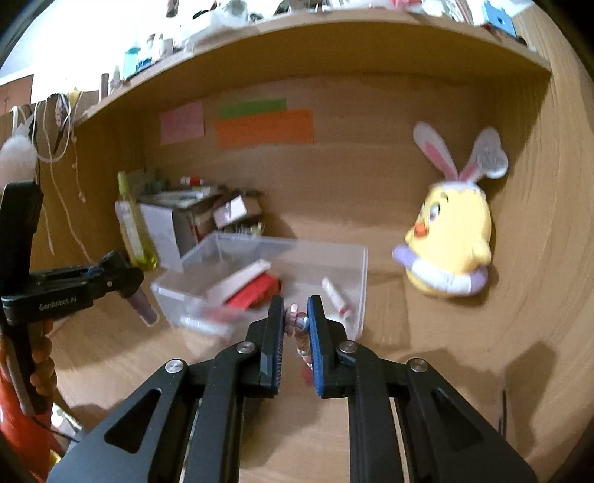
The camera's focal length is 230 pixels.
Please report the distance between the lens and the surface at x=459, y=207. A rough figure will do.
0.24 metres
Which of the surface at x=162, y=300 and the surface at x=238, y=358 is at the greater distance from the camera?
The surface at x=162, y=300
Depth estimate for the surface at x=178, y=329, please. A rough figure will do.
0.29 metres
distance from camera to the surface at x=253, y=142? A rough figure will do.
0.42 metres
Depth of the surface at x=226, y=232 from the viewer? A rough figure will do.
0.42 metres
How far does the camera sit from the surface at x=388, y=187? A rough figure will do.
0.39 metres
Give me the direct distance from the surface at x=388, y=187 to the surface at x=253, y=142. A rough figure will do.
0.27 metres
